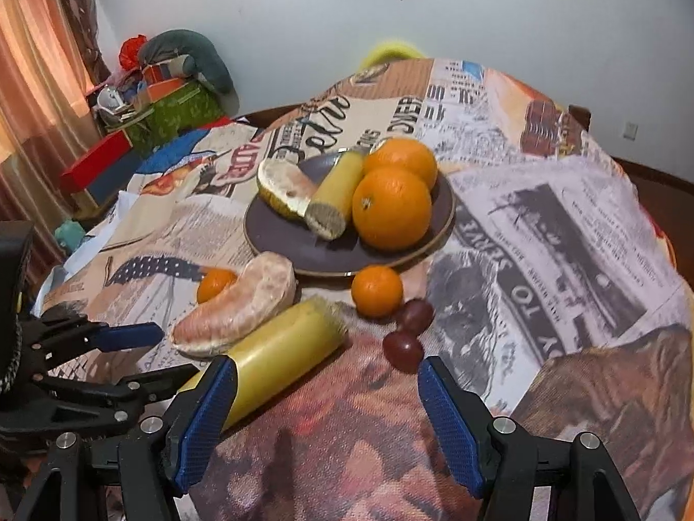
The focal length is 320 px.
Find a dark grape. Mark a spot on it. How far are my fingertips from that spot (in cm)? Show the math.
Where the fingertips would meet: at (327, 371), depth ≈ 12.9 cm
Dark grape: at (401, 347), depth ≈ 17.4 cm
Ahead = object depth − fingertip depth = 17.4 − 12.9 = 4.5 cm
Right of the fingertips ≈ 4.2 cm
Down from the fingertips ≈ 0.0 cm
Distance = √(ahead² + right² + down²) = √(4.5² + 4.2² + 0.0²) = 6.2 cm
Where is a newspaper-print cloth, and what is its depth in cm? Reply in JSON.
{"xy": [567, 317], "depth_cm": 17.4}
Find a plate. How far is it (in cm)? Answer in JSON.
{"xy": [313, 256], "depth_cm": 25.8}
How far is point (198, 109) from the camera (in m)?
1.416
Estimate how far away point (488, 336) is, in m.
0.175
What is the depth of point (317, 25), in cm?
111.8
